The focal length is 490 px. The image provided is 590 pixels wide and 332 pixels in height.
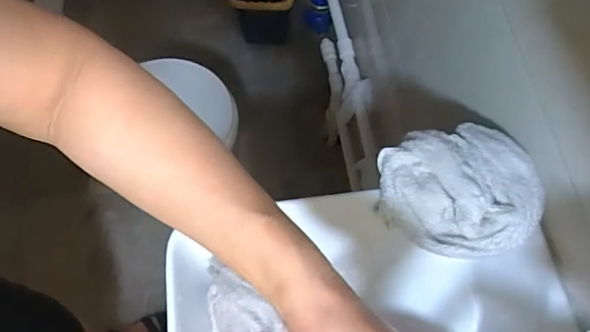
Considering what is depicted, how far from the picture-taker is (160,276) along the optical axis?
1.269 m

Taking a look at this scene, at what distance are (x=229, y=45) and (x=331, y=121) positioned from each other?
464 mm

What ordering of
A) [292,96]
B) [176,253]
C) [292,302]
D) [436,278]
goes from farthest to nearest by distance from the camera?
[292,96], [436,278], [176,253], [292,302]

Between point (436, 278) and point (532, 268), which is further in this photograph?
point (436, 278)

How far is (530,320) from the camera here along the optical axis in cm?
46.5

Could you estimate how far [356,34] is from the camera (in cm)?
128.1

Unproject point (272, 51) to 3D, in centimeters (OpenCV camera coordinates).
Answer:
(-7.2, -36.0, 155.4)

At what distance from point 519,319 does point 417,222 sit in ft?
0.457

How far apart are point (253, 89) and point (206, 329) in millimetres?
1182

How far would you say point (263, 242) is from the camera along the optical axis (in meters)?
0.278

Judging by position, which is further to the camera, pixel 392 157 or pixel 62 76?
pixel 392 157

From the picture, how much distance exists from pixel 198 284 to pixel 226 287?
0.164ft

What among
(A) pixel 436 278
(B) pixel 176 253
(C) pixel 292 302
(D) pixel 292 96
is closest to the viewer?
(C) pixel 292 302

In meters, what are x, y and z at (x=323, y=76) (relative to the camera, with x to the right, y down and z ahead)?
(0.083, -0.263, 1.447)

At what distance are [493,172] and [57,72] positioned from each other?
0.390m

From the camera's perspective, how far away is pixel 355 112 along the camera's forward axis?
3.438ft

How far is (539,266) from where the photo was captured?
19.07 inches

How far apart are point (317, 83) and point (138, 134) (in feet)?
3.941

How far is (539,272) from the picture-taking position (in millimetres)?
484

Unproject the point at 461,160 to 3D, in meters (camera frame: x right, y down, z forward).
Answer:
(0.164, -0.005, 0.480)

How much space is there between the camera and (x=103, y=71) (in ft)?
0.966

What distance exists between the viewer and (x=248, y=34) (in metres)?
1.548
